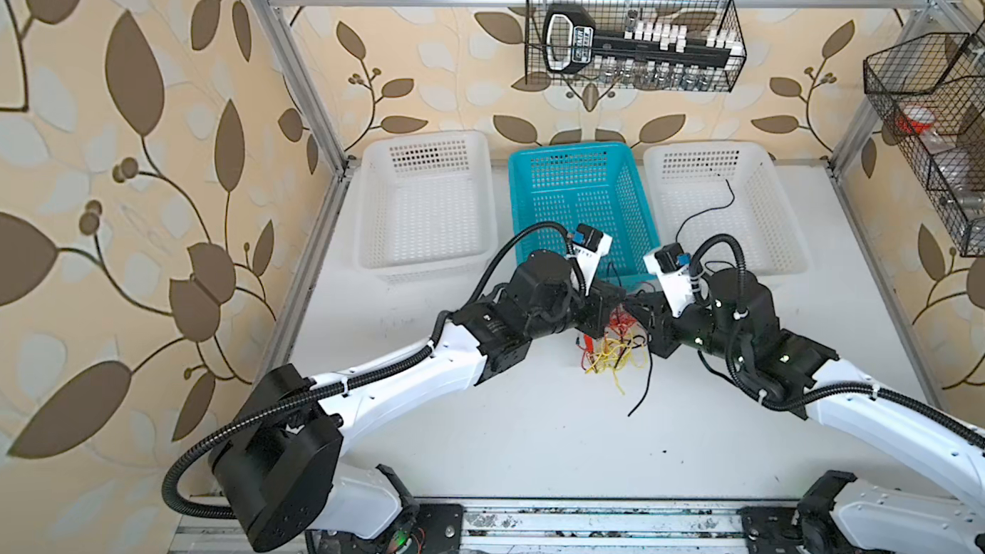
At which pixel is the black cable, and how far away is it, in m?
(725, 206), 1.123 m
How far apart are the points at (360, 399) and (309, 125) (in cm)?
85.3
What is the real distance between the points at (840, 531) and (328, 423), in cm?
60.2
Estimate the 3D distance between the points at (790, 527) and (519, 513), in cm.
39.0
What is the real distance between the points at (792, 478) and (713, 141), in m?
0.698
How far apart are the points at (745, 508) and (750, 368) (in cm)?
31.6
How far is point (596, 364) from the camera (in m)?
0.820
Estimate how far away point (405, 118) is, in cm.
117.2
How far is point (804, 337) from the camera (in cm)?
61.3
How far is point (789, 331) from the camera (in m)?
0.640
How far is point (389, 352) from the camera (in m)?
0.527
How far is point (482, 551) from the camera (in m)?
0.741
